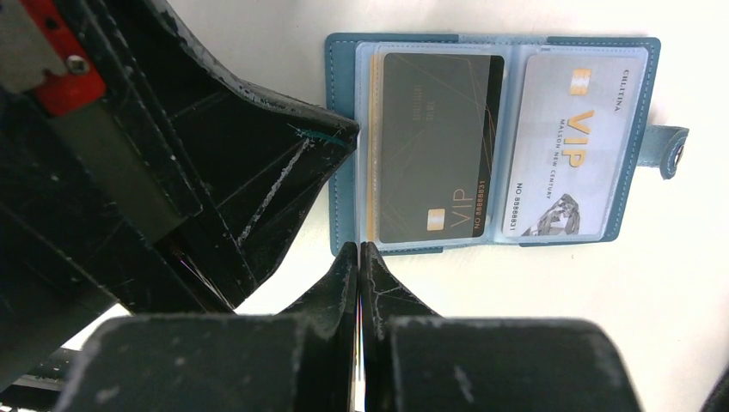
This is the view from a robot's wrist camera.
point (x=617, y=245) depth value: 0.221 meters.
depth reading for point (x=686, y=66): 0.189 meters.
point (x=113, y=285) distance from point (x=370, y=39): 0.134 meters.
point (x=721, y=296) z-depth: 0.251 meters.
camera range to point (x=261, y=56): 0.155 meters.
